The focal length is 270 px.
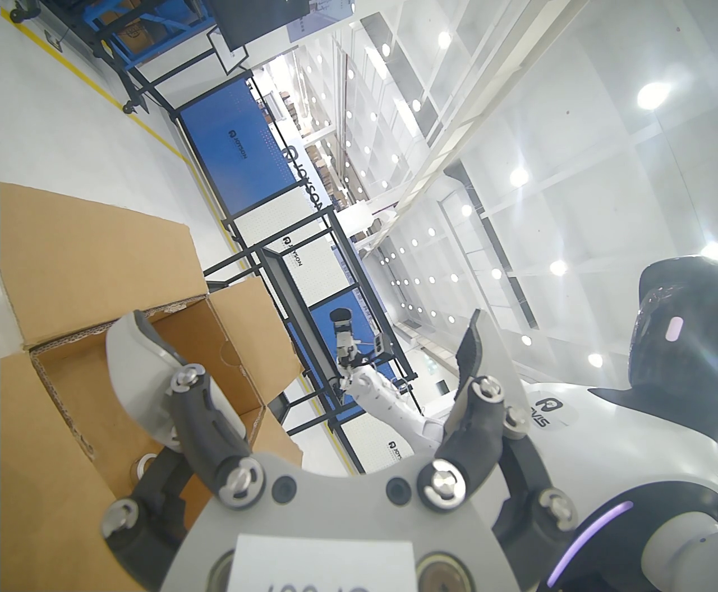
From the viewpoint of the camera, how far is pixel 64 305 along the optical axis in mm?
196

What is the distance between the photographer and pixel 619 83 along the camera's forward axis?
3484 millimetres

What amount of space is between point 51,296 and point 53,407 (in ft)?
0.27

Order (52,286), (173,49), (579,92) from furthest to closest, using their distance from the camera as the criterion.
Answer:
1. (579,92)
2. (173,49)
3. (52,286)

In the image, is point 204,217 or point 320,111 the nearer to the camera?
point 204,217

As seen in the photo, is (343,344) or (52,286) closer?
(52,286)

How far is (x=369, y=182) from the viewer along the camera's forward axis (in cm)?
691.6

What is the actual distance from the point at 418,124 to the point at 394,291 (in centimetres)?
402.2

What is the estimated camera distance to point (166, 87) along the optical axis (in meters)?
2.65

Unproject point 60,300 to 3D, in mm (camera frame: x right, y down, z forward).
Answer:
(-219, 0, 194)

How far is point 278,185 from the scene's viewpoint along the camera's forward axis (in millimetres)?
3168

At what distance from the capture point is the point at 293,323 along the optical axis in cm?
111.0

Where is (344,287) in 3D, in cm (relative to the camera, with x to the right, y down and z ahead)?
(0.7, -16.3, 328.3)

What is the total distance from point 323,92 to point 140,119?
4.99 metres

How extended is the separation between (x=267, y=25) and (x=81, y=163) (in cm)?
195.1

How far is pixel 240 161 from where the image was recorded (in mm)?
3106

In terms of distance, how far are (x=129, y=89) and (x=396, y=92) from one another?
529.7 cm

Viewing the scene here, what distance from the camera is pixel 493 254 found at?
607.3cm

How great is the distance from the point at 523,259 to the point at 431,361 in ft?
10.27

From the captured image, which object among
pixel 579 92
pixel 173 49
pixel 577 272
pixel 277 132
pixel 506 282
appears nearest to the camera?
pixel 173 49

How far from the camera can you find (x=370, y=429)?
326.1cm

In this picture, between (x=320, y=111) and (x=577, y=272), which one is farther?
(x=320, y=111)

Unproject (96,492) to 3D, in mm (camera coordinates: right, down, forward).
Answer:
(-169, 131, 167)
